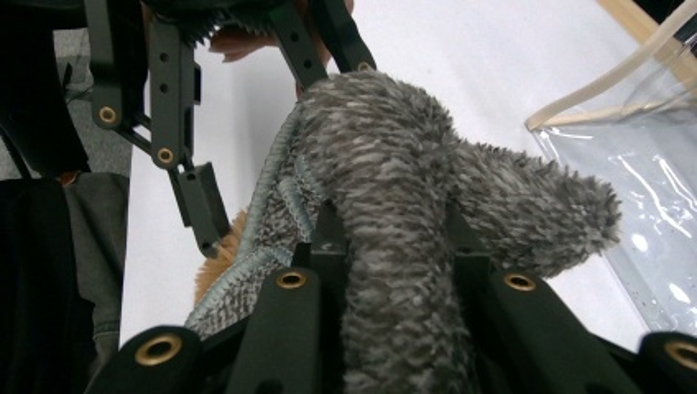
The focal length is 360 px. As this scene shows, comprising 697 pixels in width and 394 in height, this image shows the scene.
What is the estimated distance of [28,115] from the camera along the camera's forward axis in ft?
1.248

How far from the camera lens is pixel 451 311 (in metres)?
0.068

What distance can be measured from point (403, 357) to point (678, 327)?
0.260m

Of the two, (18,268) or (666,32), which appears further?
(18,268)

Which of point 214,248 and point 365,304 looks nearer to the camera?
point 365,304

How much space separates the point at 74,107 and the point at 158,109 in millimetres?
1299

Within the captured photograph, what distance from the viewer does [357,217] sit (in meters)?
0.079

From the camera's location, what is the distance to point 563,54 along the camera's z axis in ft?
1.203

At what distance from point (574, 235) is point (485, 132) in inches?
8.93

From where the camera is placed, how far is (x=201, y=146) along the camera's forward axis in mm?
268

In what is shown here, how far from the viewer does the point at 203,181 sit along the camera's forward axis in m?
0.132

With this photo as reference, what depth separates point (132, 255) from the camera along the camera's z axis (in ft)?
0.723

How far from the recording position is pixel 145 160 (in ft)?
0.842

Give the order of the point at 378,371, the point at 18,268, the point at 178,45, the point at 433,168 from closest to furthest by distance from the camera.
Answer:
the point at 378,371 → the point at 433,168 → the point at 178,45 → the point at 18,268

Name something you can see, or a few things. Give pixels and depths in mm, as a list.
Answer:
- grey cloth (395, 179): 80 mm

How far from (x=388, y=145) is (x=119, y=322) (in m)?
0.298

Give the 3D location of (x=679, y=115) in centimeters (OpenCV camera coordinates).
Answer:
(30.7, -7.6, 32.9)

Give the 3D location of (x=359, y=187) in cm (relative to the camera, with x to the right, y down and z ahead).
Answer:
(0.2, -0.2, 8.1)
